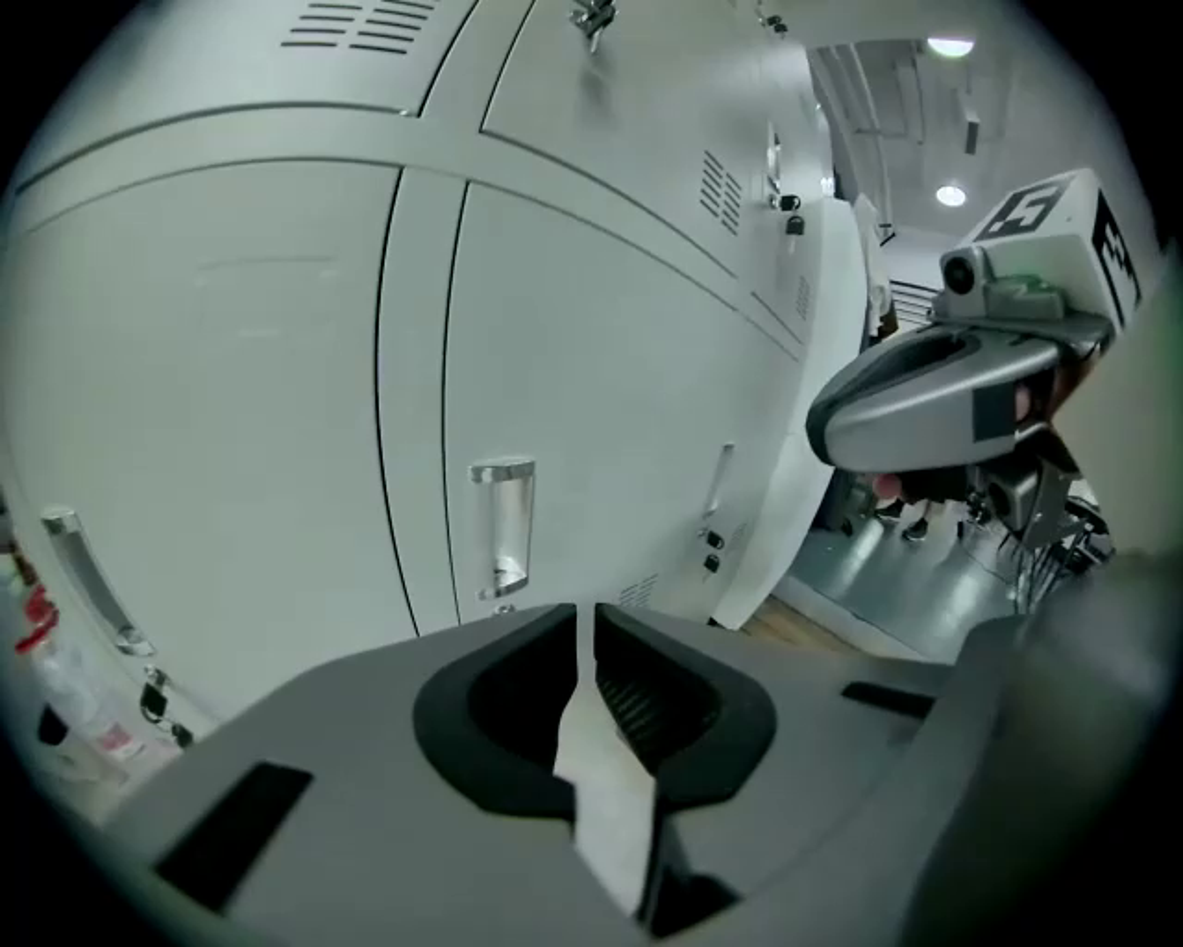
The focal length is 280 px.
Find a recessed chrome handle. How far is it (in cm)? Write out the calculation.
Pixel: (500, 529)
Opposite edges: (477, 529), (531, 529)
Size in the image = 531 − 477 = 54 px
Actual size ≈ 3.9 cm
Depth = focal length × actual size ÷ size in the image = 280 × 3.9 ÷ 54 = 20.2 cm
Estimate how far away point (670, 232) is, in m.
0.179
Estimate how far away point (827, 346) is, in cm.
45.5
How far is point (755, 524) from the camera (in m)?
0.603
